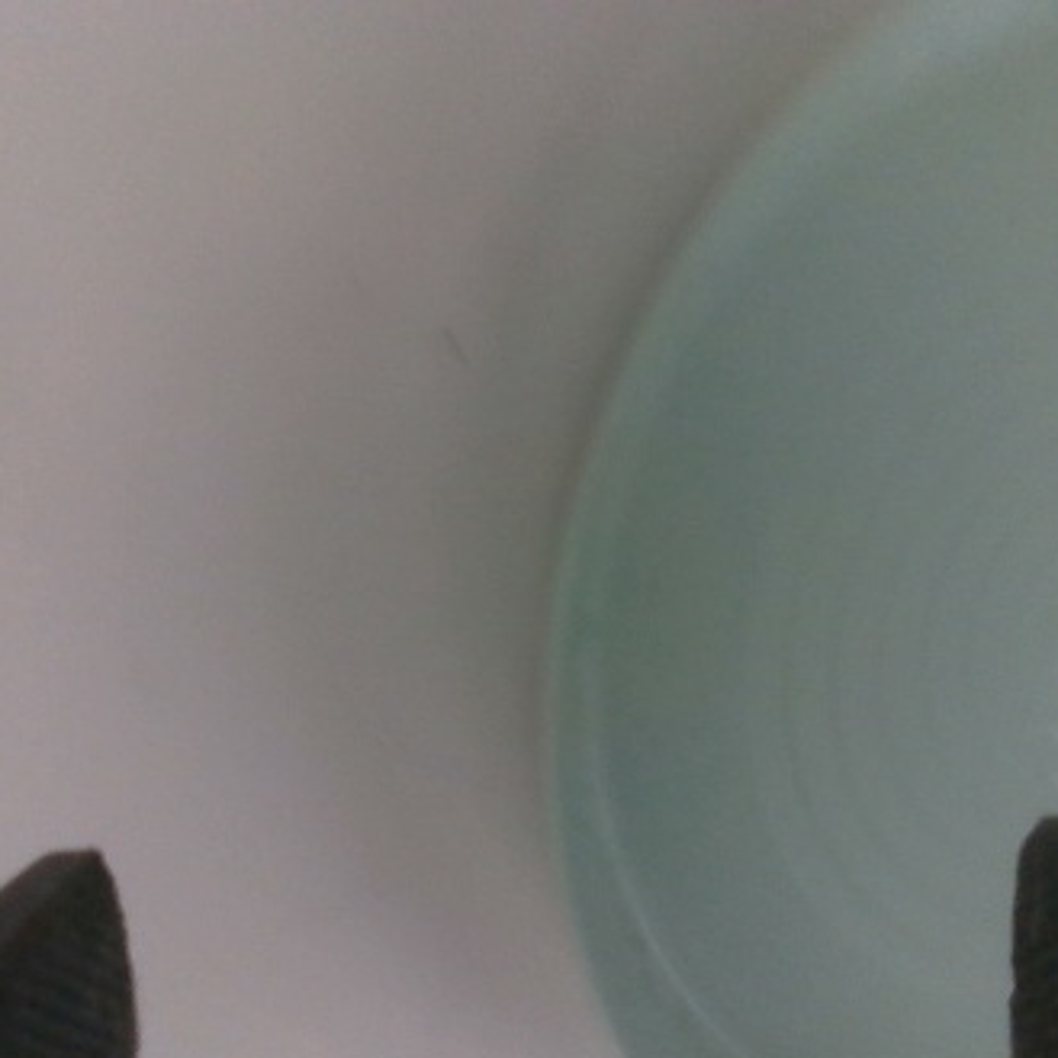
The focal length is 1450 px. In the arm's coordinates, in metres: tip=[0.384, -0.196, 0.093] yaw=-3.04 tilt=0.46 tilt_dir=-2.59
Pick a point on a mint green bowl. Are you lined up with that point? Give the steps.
Mint green bowl: pixel (1049, 612)
Where the gripper would land: (349, 754)
Gap right in the image ≈ 0.098 m
Gap up in the image ≈ 0.009 m
Image right, in the arm's axes = (cos(yaw), sin(yaw)) = (cos(-3.04), sin(-3.04)) = (-0.995, -0.101)
Image up, in the arm's axes = (-sin(yaw), cos(yaw)) = (0.101, -0.995)
Move = gap right · image right + gap up · image up = 0.098 · (-0.995, -0.101) + 0.009 · (0.101, -0.995) = (-0.097, -0.019) m
New position = tip + move = (0.384, -0.196) + (-0.097, -0.019) = (0.287, -0.215) m
Distance to move = √((-0.097)² + (-0.019)²) = 0.099 m
Lined up (within 0.02 m)? 0.099 ≥ 0.02, so no
